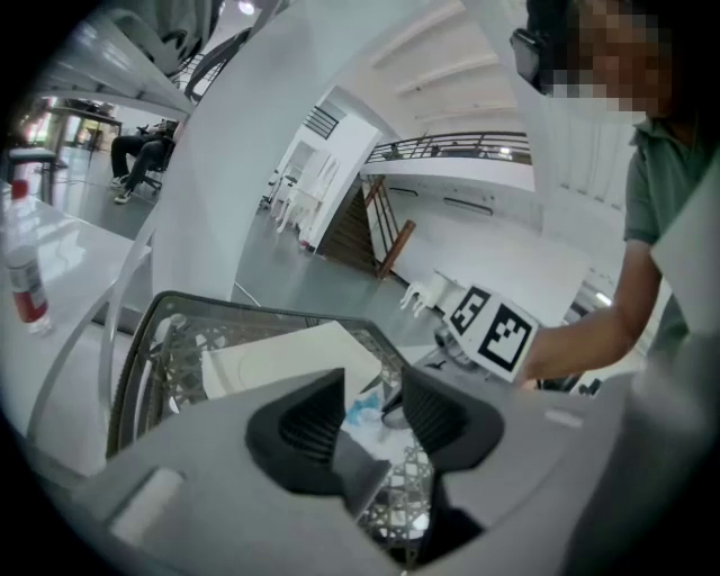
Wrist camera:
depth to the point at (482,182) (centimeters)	227
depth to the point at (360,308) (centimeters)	168
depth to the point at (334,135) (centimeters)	386
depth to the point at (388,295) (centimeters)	273
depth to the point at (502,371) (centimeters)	11
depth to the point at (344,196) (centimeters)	227
